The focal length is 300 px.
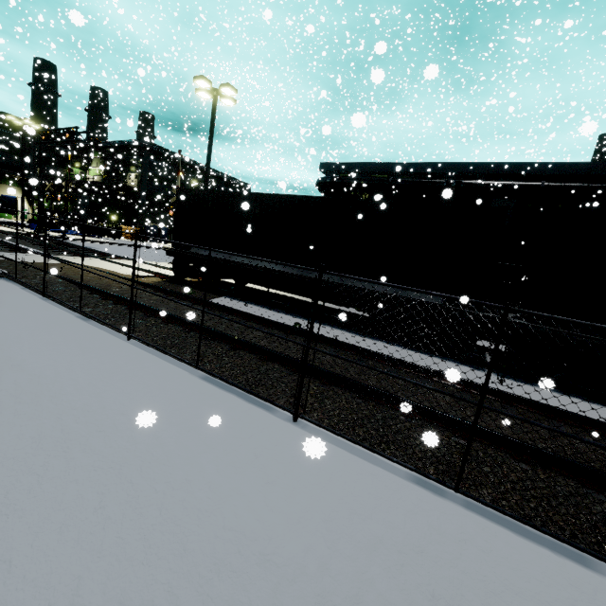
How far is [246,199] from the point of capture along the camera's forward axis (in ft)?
37.6

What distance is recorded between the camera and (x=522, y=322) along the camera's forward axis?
281 inches

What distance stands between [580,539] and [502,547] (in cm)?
94

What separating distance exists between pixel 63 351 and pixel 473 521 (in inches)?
254

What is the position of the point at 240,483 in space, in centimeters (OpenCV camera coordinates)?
(-62, 180, 302)

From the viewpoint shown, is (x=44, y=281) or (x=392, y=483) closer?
(x=392, y=483)

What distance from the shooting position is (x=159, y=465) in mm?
3076

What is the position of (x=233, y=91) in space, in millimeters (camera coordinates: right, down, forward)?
(-3558, -10820, 15492)

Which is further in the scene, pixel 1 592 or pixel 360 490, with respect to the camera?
pixel 360 490

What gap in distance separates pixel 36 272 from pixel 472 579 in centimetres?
1354

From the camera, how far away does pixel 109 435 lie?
132 inches

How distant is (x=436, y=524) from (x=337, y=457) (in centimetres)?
118

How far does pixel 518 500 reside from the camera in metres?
3.36

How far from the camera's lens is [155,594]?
6.85ft

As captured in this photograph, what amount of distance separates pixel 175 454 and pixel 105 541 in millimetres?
914

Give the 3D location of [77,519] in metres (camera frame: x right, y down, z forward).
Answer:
(-1.88, 1.80, 2.52)

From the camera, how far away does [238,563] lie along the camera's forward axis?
2.27 m

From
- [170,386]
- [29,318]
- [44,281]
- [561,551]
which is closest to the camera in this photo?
[561,551]

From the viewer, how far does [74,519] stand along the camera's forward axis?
2.52 m

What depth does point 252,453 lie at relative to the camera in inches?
138

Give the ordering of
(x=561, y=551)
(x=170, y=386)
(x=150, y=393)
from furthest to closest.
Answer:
1. (x=170, y=386)
2. (x=150, y=393)
3. (x=561, y=551)

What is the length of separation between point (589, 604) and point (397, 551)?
4.87ft

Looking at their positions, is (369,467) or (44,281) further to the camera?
(44,281)
